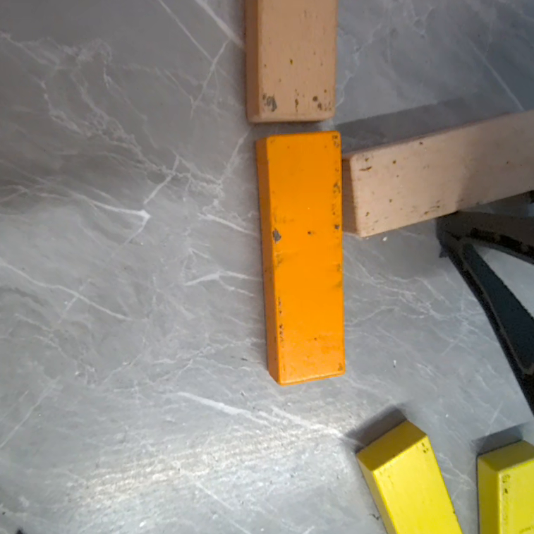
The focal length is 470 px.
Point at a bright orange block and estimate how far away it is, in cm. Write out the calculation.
Position in the image: (295, 160)
Opposite edges: (297, 134), (310, 379)
Apparent size = √((310 − 297)² + (379 − 134)²) = 245 px
True size ≈ 8.6 cm
Distance = focal length × true size / apparent size = 470 × 8.6 / 245 = 16.5 cm
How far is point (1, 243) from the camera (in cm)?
16.1
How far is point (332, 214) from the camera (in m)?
0.174
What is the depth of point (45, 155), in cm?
16.0
